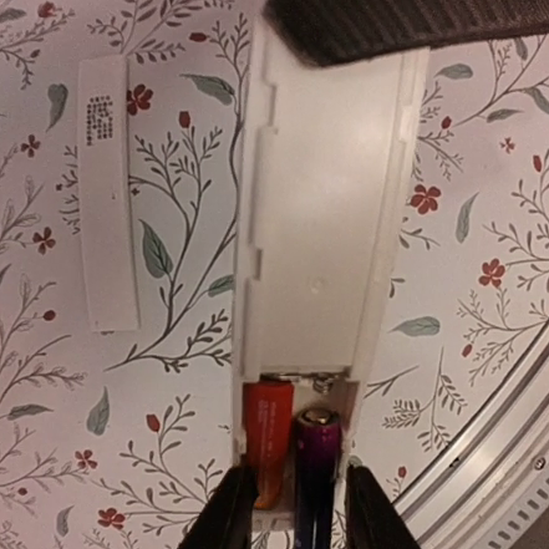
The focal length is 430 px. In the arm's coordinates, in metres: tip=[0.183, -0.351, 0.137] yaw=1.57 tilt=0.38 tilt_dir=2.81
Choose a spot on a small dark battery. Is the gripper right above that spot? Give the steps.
Small dark battery: at (319, 435)
Where the gripper would land: (299, 487)
Error right in the picture ≈ 0.004 m
Error up in the picture ≈ 0.016 m
Picture right, in the arm's axes = (cos(yaw), sin(yaw)) = (cos(1.57), sin(1.57)) = (0.001, 1.000)
Picture up, in the arm's axes = (-sin(yaw), cos(yaw)) = (-1.000, 0.001)
Move = error right × picture right + error up × picture up = 0.004 × (0.001, 1.000) + 0.016 × (-1.000, 0.001) = (-0.016, 0.004) m
New position = tip + move = (0.183, -0.351) + (-0.016, 0.004) = (0.167, -0.347) m
Length of the move = √((-0.016)² + 0.004²) = 0.016 m
Lined up (within 0.02 m)? 0.016 < 0.02, so yes
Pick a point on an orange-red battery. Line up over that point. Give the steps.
Orange-red battery: at (267, 398)
Where the gripper would land: (299, 487)
Error right in the picture ≈ -0.008 m
Error up in the picture ≈ 0.026 m
Picture right, in the arm's axes = (cos(yaw), sin(yaw)) = (cos(1.57), sin(1.57)) = (0.001, 1.000)
Picture up, in the arm's axes = (-sin(yaw), cos(yaw)) = (-1.000, 0.001)
Move = error right × picture right + error up × picture up = -0.008 × (0.001, 1.000) + 0.026 × (-1.000, 0.001) = (-0.026, -0.008) m
New position = tip + move = (0.183, -0.351) + (-0.026, -0.008) = (0.157, -0.359) m
Length of the move = √((-0.026)² + (-0.008)²) = 0.027 m
Lined up before moving (within 0.02 m)? 0.027 ≥ 0.02, so no
